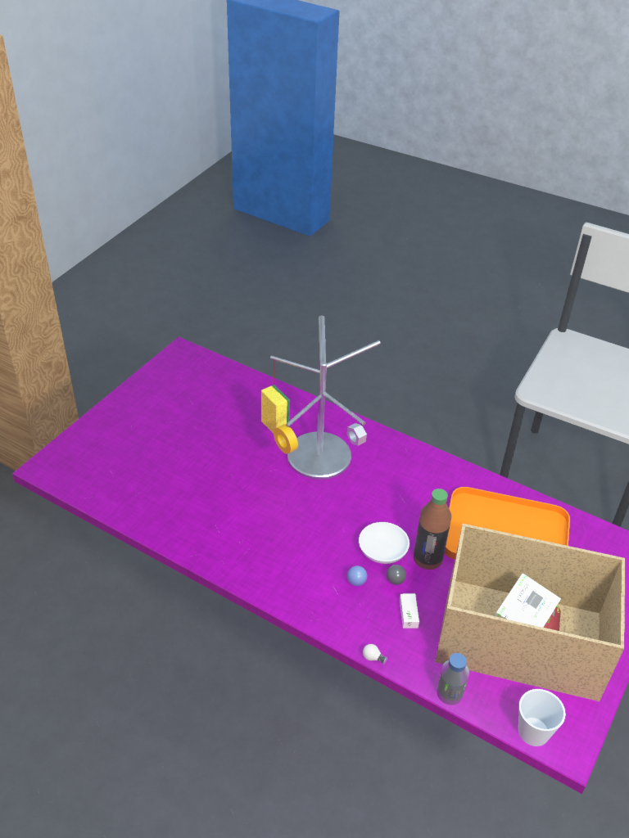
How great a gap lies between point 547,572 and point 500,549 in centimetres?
10.3

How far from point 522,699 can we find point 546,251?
300.8 cm

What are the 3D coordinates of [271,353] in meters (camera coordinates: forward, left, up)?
(3.590, 0.169, 0.257)

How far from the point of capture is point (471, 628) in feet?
5.249

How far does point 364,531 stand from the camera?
1884 mm

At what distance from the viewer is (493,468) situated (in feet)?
10.381

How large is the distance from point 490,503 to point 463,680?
50.1cm

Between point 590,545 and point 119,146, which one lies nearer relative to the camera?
point 590,545

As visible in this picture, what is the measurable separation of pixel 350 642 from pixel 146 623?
110.5 cm

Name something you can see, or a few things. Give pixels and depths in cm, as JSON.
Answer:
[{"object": "nut", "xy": [356, 434], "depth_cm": 185.3}, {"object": "ball", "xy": [396, 574], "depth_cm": 179.5}]

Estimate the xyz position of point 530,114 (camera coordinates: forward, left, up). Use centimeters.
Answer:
(440.8, -104.4, 147.6)

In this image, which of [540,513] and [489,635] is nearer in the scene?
[489,635]

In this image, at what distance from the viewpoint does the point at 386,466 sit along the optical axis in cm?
206.4

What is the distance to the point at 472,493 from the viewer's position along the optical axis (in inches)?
78.78

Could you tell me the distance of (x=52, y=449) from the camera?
2069mm

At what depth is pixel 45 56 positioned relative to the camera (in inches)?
134.22

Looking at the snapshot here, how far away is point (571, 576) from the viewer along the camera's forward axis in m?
1.734

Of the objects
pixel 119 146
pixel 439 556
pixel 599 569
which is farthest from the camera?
pixel 119 146
